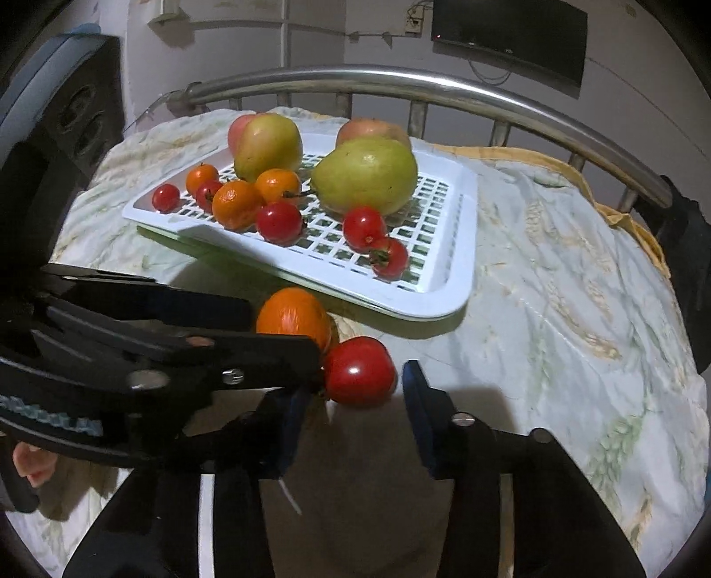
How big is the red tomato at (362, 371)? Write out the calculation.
Physical size ≈ 3.1 cm
Endpoints: (325, 375), (395, 369)
Size in pixels = √((395 - 325)² + (375 - 369)²) = 70 px
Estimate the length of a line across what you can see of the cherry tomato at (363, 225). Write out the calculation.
Physical size ≈ 2.8 cm
Endpoints: (345, 240), (379, 214)
Size in pixels = √((379 - 345)² + (240 - 214)²) = 43 px
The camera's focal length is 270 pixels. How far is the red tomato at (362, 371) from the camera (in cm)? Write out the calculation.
Distance from the camera = focal length · physical size / size in pixels = 270 · 3.1 / 70 = 12.0 cm
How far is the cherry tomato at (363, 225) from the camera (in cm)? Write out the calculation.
Distance from the camera = focal length · physical size / size in pixels = 270 · 2.8 / 43 = 17.6 cm
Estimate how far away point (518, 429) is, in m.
0.111
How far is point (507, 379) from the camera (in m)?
0.132
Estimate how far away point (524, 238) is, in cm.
21.9
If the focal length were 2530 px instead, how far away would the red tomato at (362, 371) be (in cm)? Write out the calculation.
Distance from the camera = focal length · physical size / size in pixels = 2530 · 3.1 / 70 = 112.0 cm
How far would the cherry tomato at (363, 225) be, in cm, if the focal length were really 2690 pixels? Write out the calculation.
Distance from the camera = focal length · physical size / size in pixels = 2690 · 2.8 / 43 = 175.2 cm
